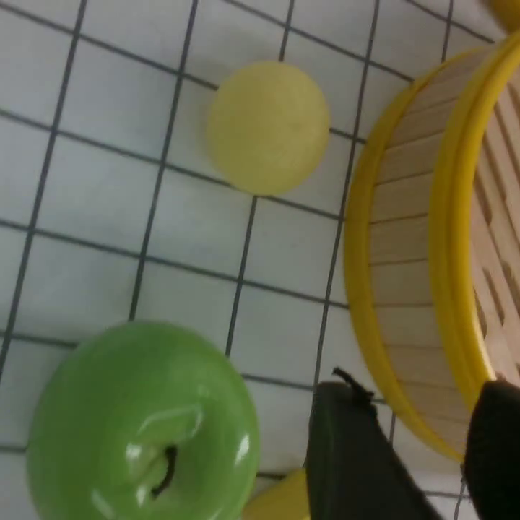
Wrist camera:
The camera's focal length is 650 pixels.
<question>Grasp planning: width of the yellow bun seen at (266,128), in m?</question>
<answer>0.056 m</answer>
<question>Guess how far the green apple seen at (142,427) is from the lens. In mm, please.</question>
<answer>196 mm</answer>
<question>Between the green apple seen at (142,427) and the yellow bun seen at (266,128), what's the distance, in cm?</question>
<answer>14.1 cm</answer>
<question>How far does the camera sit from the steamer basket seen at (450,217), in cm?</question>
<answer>25.7 cm</answer>
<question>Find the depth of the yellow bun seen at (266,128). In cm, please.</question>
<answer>27.4 cm</answer>
